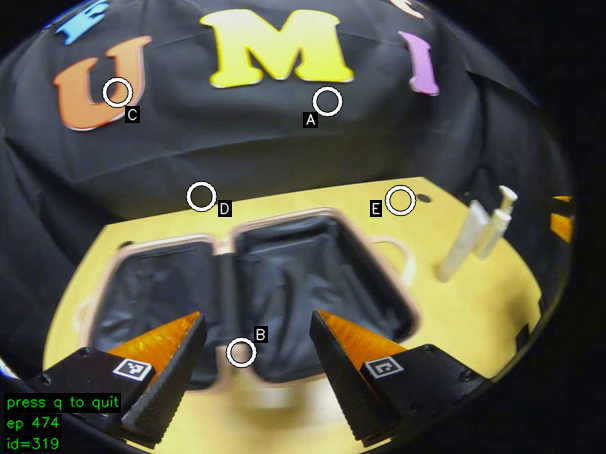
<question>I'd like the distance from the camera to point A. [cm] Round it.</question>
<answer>44 cm</answer>
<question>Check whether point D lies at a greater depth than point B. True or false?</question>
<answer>True</answer>
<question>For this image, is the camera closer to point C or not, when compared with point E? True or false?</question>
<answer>True</answer>
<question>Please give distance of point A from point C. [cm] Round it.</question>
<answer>51 cm</answer>
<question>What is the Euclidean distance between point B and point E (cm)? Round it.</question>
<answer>57 cm</answer>
